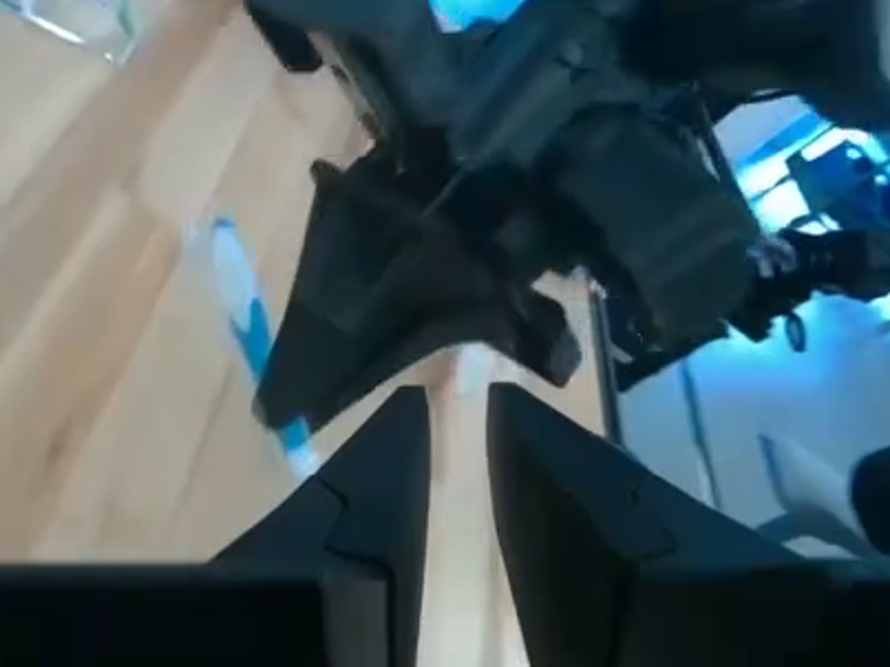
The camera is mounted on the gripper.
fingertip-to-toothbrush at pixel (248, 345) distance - 26.8cm
